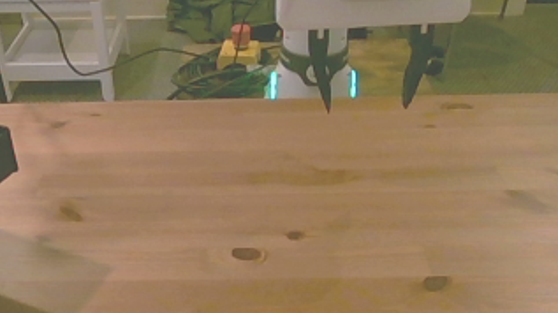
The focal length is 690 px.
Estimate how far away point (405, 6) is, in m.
0.69
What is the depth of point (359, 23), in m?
0.70
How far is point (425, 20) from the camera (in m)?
0.70
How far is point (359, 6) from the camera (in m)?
0.69
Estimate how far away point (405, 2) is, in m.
0.69
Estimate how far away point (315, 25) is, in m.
0.70
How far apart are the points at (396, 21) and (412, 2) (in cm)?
2.4
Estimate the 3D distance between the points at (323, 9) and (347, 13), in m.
0.03
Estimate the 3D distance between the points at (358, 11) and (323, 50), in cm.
5.5
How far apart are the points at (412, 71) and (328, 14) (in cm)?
11.5
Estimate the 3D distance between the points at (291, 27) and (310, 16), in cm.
2.2
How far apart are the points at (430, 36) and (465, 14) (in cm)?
4.0
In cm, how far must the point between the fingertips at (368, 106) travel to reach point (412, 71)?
6.2
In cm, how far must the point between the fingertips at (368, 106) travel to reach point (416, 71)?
6.5
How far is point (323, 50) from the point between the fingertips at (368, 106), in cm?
9.1
